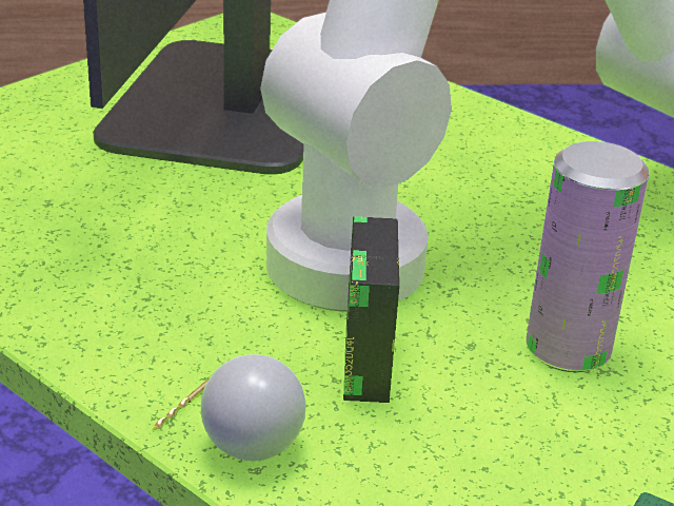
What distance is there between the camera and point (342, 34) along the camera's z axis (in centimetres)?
72.0

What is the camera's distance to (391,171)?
29.25 inches

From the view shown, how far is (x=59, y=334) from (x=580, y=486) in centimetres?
32.5

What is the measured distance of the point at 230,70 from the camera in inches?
38.79

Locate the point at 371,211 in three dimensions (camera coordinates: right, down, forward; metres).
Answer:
(0.022, -0.026, 0.769)

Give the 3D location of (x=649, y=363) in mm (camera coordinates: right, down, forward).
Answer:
(193, 68, 753)

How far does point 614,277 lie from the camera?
2.308ft

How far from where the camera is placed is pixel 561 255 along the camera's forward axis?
2.297 feet

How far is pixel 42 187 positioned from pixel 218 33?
0.33 m

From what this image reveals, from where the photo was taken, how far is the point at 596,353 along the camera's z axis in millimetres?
731

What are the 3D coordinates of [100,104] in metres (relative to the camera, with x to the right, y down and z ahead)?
(-0.142, -0.089, 0.728)

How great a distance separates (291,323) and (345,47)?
0.579 feet

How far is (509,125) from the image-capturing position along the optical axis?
102.7 centimetres

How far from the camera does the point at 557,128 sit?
102.7 cm

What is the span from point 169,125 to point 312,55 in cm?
26.9

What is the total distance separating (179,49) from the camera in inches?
43.64

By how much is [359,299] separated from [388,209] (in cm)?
12.3

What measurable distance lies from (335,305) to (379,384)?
0.09 m
